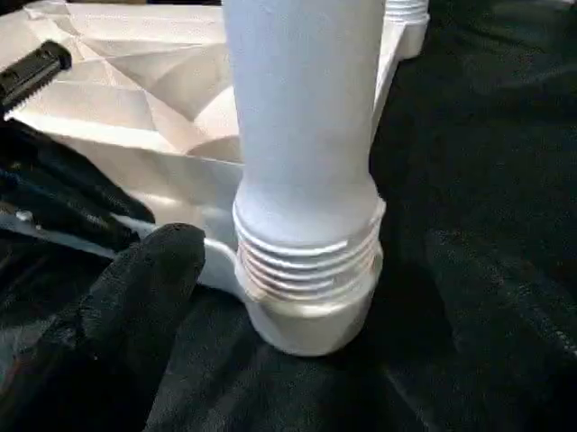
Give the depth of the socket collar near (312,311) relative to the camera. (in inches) About 4.7 inches.
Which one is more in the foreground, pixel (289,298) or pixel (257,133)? Pixel (257,133) is closer.
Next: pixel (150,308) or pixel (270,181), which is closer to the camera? That's pixel (150,308).
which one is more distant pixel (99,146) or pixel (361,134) Probably pixel (99,146).
